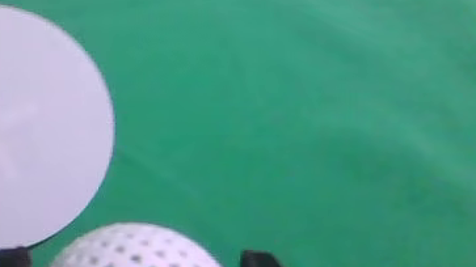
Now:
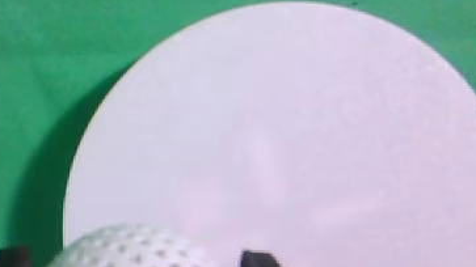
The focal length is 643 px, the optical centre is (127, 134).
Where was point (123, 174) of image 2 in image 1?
out of view
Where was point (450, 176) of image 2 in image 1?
[73, 89]
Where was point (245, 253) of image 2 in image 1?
on the gripper
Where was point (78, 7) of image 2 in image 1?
out of view
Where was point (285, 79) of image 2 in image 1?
out of view
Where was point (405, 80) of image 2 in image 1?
[42, 40]
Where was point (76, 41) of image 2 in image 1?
out of view
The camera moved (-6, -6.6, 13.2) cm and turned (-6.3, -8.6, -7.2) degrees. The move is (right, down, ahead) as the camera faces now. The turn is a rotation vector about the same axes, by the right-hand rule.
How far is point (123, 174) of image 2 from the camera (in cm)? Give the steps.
In image 1: out of view, so can't triangulate
Estimated depth ≈ 17.7 cm
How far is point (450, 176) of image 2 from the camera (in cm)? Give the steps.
In image 1: (73, 89)
Lens distortion: small
Without the rotation = (73, 89) rotated by (6.3, 8.6, 7.2) degrees = (180, 17)
Shift in x = 180 - 450 = -270 px
Pixels from centre = 180 - 127 = 53 px
Depth = (focal length * move right - pixels from centre * move ahead) / shift = (643 * (-6) - 53 * 13.2) / (-270) = (-3858 - 699.6) / (-270) = -4557.6 / (-270) = 16.9 cm
